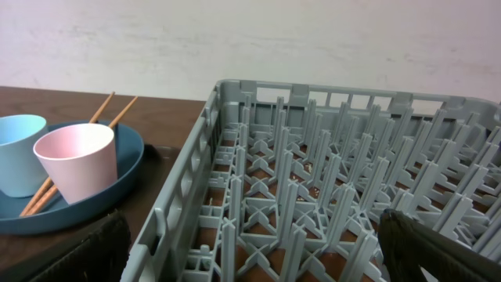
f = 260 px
In the approach direction, what's the distance between the fingertips and the light blue cup at x=23, y=128? Use cm. Tell me briefly.
21.7 cm forward.
Determine how far the end effector tips are from the dark blue plate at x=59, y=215. Use cm. Answer in a sentence.
It measures 24.5 cm.
How far is the fingertip position from the pale pink cup at x=73, y=150? Use cm. Tell me briefly.
29.6 cm, roughly.
